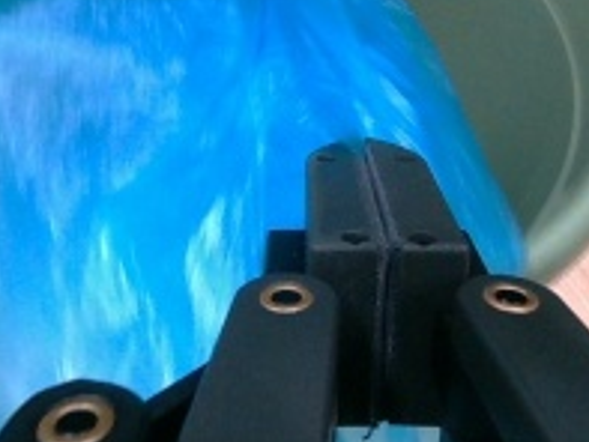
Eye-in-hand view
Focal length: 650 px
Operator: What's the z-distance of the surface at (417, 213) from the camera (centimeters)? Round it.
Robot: ~9 centimeters.
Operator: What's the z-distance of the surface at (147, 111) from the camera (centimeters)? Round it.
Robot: ~14 centimeters.
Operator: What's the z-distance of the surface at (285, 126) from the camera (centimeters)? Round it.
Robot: ~13 centimeters.
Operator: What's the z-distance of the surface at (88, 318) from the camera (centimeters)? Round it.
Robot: ~12 centimeters.
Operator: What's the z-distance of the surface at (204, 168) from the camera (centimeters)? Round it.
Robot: ~13 centimeters.
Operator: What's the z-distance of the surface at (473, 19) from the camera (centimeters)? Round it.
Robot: ~24 centimeters.
